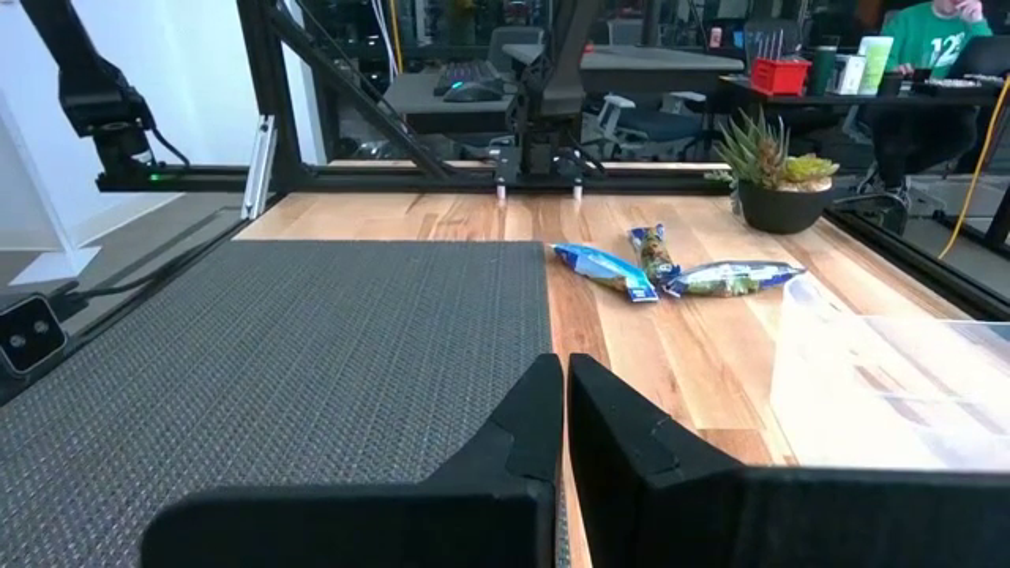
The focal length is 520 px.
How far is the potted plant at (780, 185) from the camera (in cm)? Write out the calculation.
Actual span ≈ 14.2 cm
Opposite edges: (723, 140), (819, 215)
Span in the image = sqrt((819 - 723)^2 + (215 - 140)^2) = 122 px
Depth = focal length * actual span / span in the image = 520 * 14.2 / 122 = 60.5 cm
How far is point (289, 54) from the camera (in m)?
0.757
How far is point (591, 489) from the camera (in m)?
0.081
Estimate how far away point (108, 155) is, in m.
0.702
